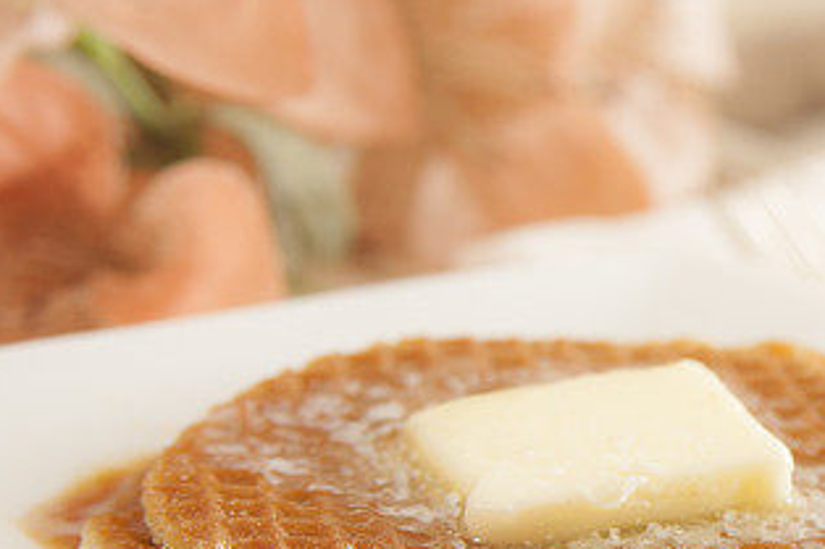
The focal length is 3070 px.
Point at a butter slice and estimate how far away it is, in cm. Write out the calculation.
Location: (600, 453)
Edges: (416, 458), (789, 450)
Apparent size = sqrt((789 - 416)^2 + (458 - 450)^2) = 373 px
True size: about 4.0 cm
Depth = focal length * true size / apparent size = 3070 * 4.0 / 373 = 32.9 cm
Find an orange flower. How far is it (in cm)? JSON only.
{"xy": [550, 59], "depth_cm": 46.5}
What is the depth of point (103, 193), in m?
0.413
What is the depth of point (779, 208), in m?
0.463
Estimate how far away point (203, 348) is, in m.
0.375
